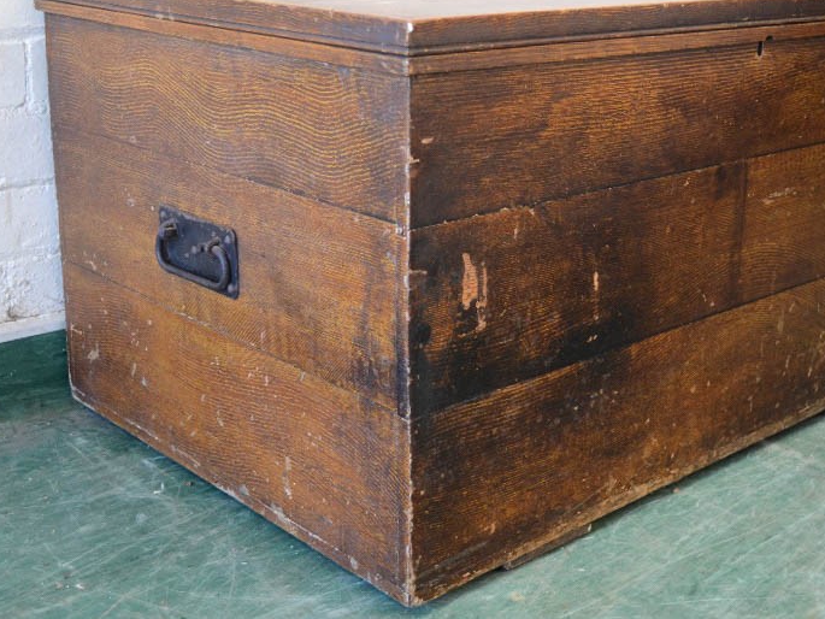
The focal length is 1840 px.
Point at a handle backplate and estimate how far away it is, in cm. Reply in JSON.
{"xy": [198, 251], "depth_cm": 186.4}
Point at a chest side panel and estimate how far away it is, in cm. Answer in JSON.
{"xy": [293, 272], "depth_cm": 174.9}
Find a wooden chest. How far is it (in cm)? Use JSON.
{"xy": [490, 230], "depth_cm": 169.0}
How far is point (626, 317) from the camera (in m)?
1.843
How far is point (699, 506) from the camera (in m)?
1.935
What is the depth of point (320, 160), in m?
1.696
